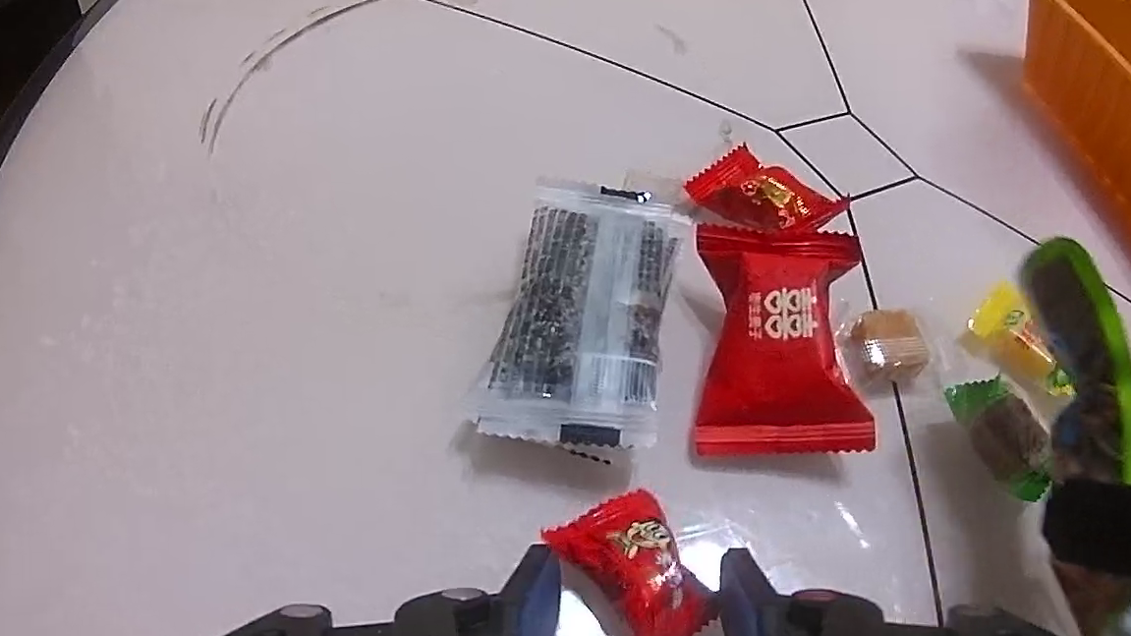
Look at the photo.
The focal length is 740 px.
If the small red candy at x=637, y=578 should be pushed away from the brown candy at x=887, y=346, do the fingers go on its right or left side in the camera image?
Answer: right
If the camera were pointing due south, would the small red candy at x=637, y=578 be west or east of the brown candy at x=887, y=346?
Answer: east
